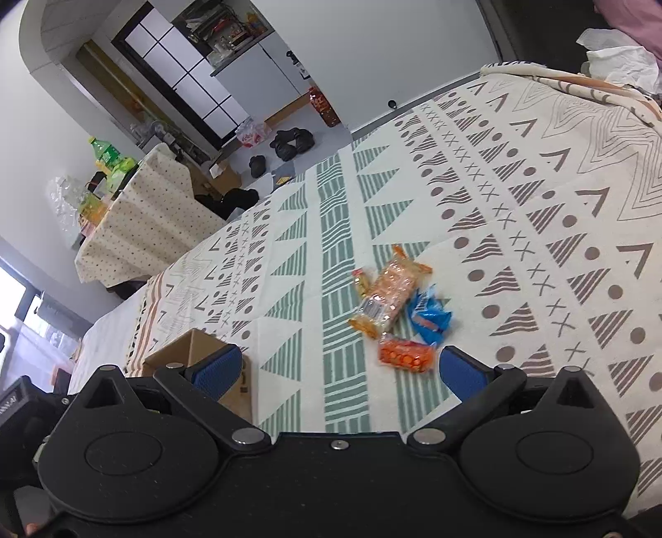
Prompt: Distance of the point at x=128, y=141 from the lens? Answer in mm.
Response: 1440 millimeters.

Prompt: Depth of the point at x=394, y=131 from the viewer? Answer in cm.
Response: 51.5 centimeters.

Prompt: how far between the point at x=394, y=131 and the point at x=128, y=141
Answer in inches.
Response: 68.9 inches.

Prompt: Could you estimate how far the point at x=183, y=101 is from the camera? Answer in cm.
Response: 257.5 centimeters.

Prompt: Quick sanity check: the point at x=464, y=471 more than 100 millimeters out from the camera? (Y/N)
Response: N.

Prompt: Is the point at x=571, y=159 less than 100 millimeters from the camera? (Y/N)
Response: N.

